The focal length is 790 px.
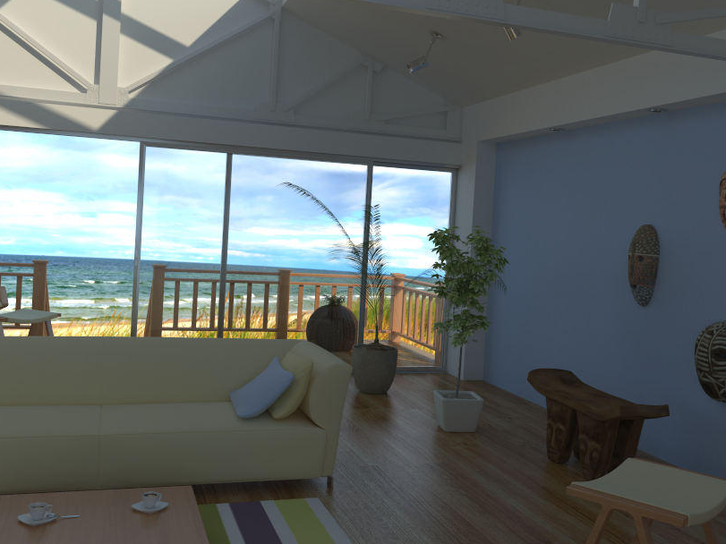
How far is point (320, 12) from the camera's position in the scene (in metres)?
6.67

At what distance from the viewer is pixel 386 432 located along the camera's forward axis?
5.31 metres

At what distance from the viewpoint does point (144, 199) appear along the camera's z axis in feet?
22.0

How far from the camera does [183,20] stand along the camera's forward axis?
6.74 metres

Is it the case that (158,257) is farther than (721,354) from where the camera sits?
Yes

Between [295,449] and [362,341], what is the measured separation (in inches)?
134

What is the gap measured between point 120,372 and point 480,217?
3910 mm

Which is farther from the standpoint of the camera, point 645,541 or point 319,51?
point 319,51

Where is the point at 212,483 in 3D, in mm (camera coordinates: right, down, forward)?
(-729, 1027, 3907)

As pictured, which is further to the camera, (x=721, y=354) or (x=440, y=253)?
(x=440, y=253)

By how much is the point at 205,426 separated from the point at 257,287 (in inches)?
127

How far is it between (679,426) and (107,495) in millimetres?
3355

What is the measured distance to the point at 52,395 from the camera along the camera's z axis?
13.9 feet

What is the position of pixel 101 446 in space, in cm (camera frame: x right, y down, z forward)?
(-121, 81, 372)

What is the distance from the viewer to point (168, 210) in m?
6.79

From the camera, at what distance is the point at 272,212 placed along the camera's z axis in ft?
23.1

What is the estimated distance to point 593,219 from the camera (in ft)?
18.9

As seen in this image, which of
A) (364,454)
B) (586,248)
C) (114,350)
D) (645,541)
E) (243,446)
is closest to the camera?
(645,541)

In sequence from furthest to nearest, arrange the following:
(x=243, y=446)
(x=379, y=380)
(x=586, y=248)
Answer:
(x=379, y=380) > (x=586, y=248) > (x=243, y=446)

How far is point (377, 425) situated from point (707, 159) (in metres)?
2.73

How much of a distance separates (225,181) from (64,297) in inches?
275

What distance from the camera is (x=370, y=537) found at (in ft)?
11.5

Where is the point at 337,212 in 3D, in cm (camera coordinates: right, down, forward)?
(-24, -54, 723)
